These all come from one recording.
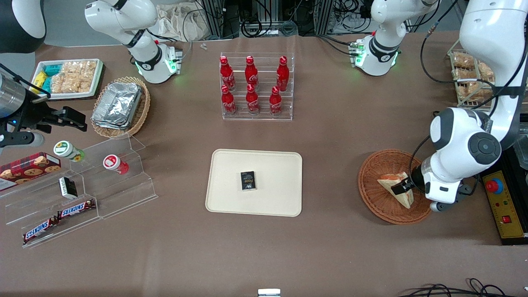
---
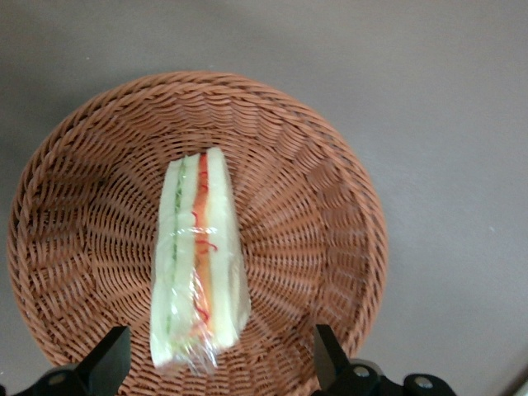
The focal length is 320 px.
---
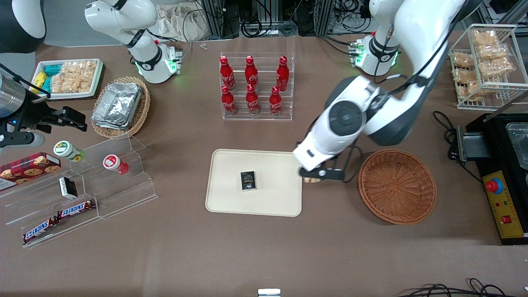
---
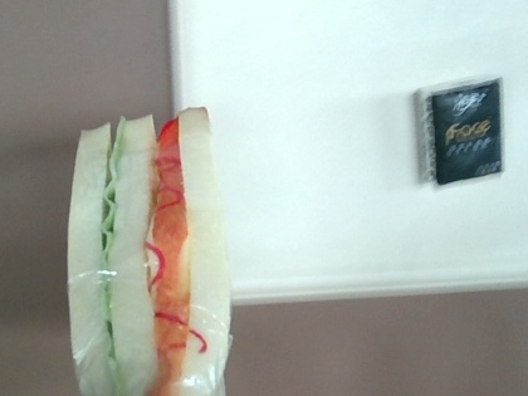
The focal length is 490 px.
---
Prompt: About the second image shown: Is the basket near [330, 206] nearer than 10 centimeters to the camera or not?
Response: no

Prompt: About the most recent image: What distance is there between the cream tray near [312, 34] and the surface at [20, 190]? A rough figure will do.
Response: roughly 25 centimeters

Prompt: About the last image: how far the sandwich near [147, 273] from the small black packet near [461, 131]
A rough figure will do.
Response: roughly 29 centimeters

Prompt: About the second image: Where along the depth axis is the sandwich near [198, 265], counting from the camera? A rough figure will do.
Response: roughly 20 centimeters

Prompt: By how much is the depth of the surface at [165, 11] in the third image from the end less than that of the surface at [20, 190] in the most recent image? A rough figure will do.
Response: 9 centimeters

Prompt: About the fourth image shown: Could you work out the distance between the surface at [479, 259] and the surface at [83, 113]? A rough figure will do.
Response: roughly 34 centimeters

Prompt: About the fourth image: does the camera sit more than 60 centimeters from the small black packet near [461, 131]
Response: no

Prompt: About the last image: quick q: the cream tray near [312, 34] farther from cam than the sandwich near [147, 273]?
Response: yes

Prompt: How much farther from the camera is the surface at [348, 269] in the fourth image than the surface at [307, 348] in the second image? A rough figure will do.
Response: 13 centimeters

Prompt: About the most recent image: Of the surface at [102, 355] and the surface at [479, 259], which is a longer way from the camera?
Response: the surface at [479, 259]

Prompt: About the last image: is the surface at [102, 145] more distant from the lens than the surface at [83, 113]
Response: no

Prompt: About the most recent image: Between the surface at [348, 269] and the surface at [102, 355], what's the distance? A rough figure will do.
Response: roughly 31 centimeters

